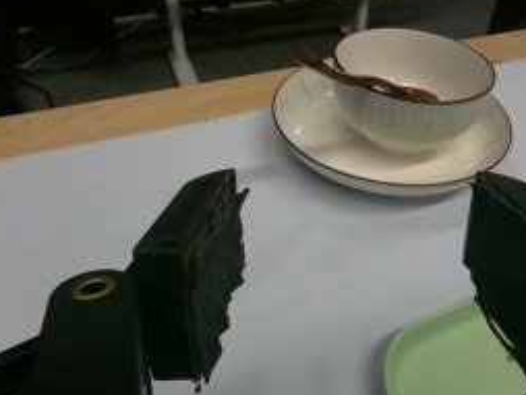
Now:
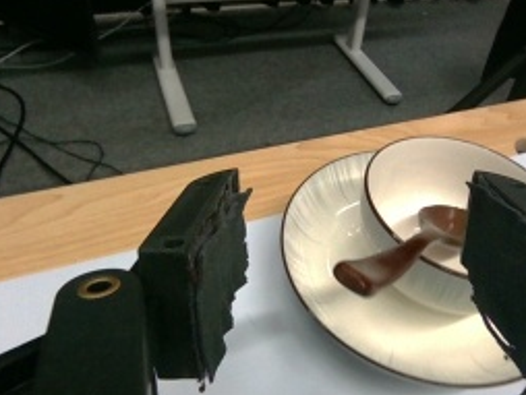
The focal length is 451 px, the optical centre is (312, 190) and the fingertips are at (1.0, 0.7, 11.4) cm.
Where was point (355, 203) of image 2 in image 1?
[333, 92]
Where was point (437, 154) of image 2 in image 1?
[416, 46]
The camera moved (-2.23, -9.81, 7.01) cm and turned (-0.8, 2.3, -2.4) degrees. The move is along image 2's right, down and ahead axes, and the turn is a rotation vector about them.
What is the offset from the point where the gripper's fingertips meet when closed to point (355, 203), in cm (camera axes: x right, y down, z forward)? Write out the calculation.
Match in image 1: (333, 92)
Lens distortion: small
Without the rotation = (333, 92) rotated by (0.8, -2.3, 2.4) degrees = (319, 86)
Shift in y = 86 - 203 = -117 px
Pixels from centre = 86 - 190 = -104 px
Depth = (focal length × move down - pixels from centre × move ahead) / shift = (451 × (-9.81) - (-104) × 7.01) / (-117) = (-4424.31 - (-729.04)) / (-117) = -3695.27 / (-117) = 31.6 cm
Right of the camera = (x - centre x) × depth / focal length = (355 - 312) × 31.6 / 451 = 3.0 cm
Down from the camera = (y - centre y) × depth / focal length = (203 - 190) × 31.6 / 451 = 0.9 cm
Offset = (right, down, depth) - fingertips = (3.0, 0.9, 31.6) - (1.0, 0.7, 11.4) = (2.0, 0.2, 20.2) cm
If I closed now, would that point be between the fingertips? no
